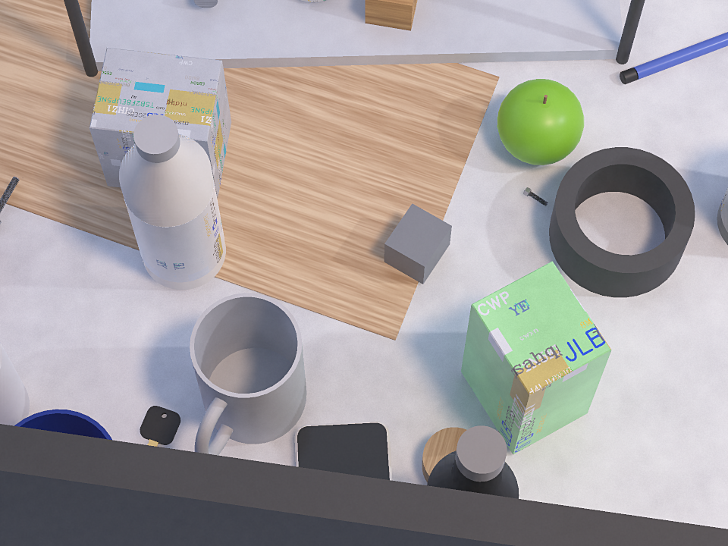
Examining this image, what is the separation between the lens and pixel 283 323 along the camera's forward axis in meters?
1.206

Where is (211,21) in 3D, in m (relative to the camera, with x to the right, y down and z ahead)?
(-0.124, -0.205, 1.378)

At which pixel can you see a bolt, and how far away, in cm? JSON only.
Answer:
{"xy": [535, 196], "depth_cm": 132.9}

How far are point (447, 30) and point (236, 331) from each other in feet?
1.043

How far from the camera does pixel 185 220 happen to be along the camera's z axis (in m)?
1.192

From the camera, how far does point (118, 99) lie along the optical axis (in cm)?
125.4

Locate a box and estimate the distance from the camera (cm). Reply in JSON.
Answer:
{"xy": [162, 93], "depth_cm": 125.6}

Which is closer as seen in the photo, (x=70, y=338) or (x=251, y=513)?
(x=251, y=513)

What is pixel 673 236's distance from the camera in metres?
1.268

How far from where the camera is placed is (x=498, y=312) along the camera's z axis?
1.149 metres

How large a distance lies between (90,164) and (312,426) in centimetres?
28.4

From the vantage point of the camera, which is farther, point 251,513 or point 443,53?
point 443,53

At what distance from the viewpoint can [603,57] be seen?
1.378 metres

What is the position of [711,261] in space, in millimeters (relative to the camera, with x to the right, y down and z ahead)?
(270, -9, 1312)

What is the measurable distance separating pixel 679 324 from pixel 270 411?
12.87 inches

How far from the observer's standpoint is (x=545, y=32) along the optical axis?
4.506 feet

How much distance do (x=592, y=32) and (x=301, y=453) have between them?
0.423 meters

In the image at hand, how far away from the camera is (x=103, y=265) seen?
1311 mm

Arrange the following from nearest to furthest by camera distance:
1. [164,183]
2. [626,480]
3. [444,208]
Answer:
[164,183] → [626,480] → [444,208]
